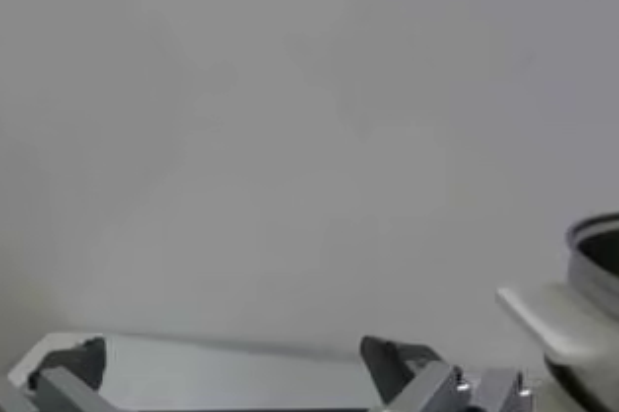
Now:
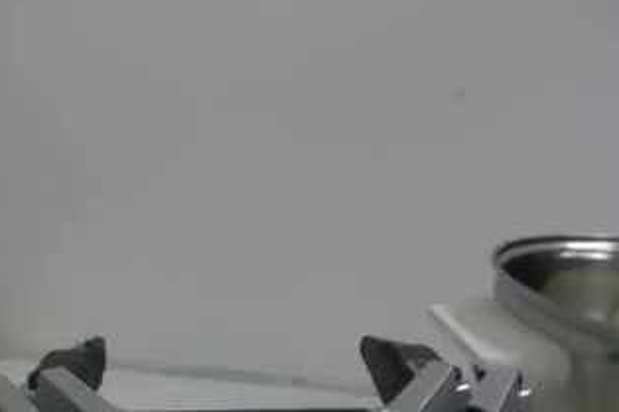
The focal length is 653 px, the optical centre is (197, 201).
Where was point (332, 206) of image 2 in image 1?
[390, 179]
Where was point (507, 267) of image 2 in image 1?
[583, 247]
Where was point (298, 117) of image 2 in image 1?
[355, 87]
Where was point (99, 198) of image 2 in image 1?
[149, 173]
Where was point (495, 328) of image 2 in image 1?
[570, 316]
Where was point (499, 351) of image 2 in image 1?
[574, 343]
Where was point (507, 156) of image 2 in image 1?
[583, 125]
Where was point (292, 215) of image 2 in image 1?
[348, 190]
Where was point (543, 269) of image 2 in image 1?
out of view
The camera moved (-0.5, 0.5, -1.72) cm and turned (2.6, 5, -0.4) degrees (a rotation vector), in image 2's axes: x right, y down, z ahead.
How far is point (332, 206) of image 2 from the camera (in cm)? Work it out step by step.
Same point in image 1: (390, 179)
Lens distortion: small
Corrected for the turn = (390, 179) rotated by (-2.6, -5, 0.4) degrees = (329, 210)
Shift in y = 210 - 206 = 4 px, too small to triangulate
Estimated depth ≈ 67.3 cm
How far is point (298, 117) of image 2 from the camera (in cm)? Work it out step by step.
Same point in image 1: (355, 87)
Lens distortion: small
Corrected for the turn = (355, 87) rotated by (-2.6, -5, 0.4) degrees = (296, 120)
Shift in y = 120 - 117 = 3 px, too small to triangulate
Estimated depth ≈ 65.9 cm
